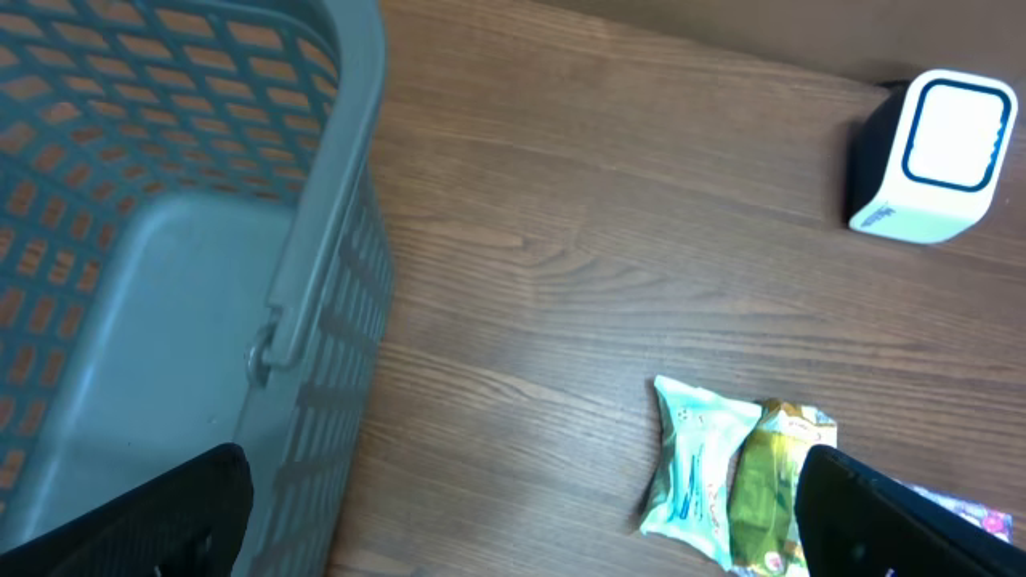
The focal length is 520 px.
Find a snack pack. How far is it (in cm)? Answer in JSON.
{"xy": [710, 422], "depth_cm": 41.4}
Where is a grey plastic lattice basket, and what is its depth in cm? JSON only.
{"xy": [197, 262], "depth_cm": 45.6}
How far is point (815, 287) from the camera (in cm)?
47.0
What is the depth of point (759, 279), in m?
0.47
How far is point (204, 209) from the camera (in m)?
0.47
